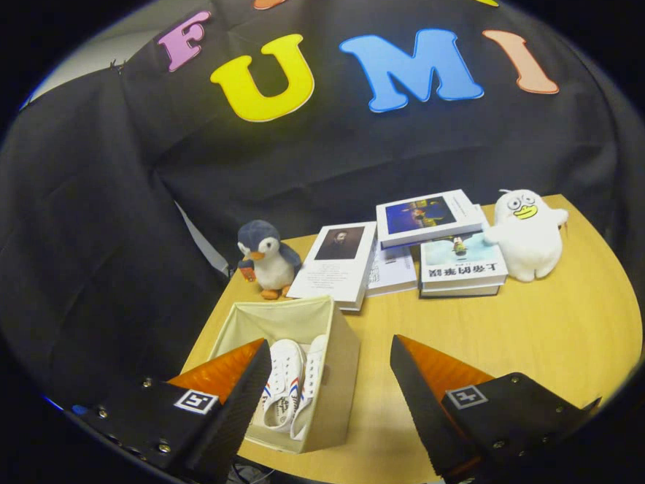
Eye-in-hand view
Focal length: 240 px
the depth at pixel (228, 133)? [mm] Return JSON.
Answer:
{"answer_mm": 727}
Distance between the open storage box at (334, 385) and pixel (228, 133) please
[mm] Return JSON.
Answer:
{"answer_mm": 881}
Report the point-to-point distance between pixel (216, 261) and pixel (315, 107). [mm] Return JSON.
Answer:
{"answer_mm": 962}
Report the depth value at the open storage box at (334, 385). [mm] Return JSON.
Answer:
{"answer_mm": 270}
